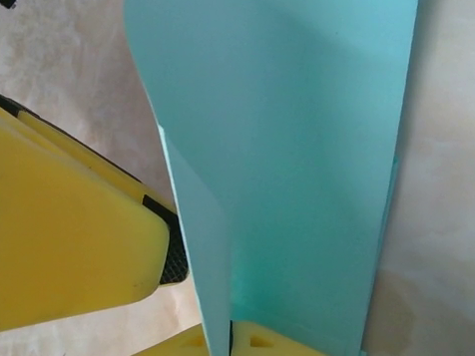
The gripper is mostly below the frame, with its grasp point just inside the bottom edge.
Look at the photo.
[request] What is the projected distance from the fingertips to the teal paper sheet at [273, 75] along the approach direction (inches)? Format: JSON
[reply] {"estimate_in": 1.8}
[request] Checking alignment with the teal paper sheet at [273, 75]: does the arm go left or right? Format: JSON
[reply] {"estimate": "right"}
